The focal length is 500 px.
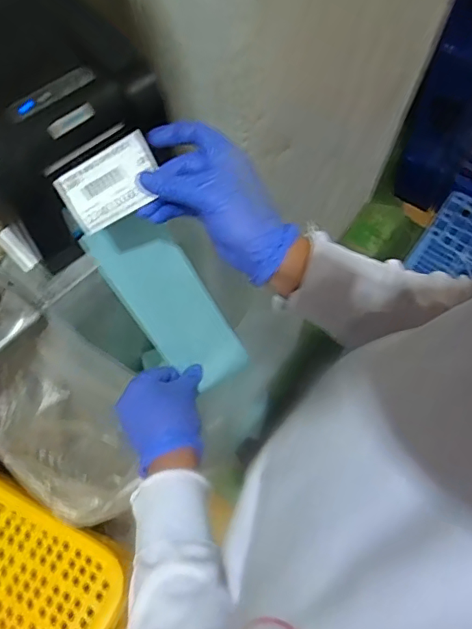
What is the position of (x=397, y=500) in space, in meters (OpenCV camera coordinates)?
(0.069, 0.080, 0.216)

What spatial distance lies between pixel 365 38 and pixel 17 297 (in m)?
1.041

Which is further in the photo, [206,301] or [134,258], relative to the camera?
[206,301]

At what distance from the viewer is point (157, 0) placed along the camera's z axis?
51.6 cm

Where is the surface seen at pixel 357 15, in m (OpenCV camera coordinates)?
(0.254, -0.627, 1.054)

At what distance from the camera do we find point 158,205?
390 millimetres

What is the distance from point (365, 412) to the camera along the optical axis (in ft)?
0.850

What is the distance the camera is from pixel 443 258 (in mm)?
1581

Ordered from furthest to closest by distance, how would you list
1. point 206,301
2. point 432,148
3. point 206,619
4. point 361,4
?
point 432,148 → point 361,4 → point 206,301 → point 206,619

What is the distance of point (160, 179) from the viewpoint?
376 mm

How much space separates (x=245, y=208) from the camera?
37.4 centimetres

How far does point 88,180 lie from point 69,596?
2.262ft

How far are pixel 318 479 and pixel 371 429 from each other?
0.042 m

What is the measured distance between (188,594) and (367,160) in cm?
136.5

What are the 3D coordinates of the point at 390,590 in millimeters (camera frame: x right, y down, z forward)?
(60, 107, 194)

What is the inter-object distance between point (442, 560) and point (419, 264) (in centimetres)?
150.4

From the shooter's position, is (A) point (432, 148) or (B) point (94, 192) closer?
(B) point (94, 192)

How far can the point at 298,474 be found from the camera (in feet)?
0.935

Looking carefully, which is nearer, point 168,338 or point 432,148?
point 168,338

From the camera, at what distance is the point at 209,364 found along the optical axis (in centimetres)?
53.2

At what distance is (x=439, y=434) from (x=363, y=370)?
0.071m

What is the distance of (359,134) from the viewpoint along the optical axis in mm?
1415

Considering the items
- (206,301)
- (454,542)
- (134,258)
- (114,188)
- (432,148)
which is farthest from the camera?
(432,148)
